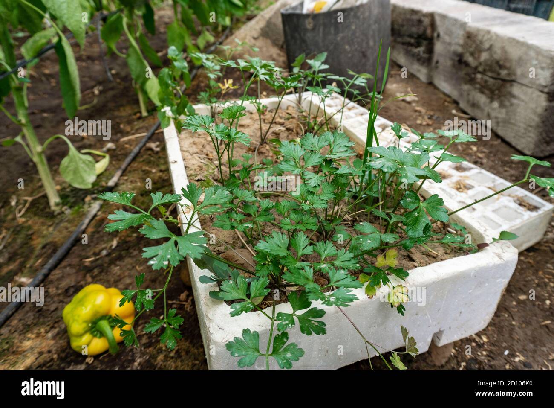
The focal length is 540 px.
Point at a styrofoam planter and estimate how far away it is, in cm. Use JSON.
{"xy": [424, 317], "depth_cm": 63.0}
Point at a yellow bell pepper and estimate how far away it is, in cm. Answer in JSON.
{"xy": [96, 319], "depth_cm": 71.9}
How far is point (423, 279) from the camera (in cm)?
59.8
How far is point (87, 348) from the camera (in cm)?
71.5
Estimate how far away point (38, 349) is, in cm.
74.4
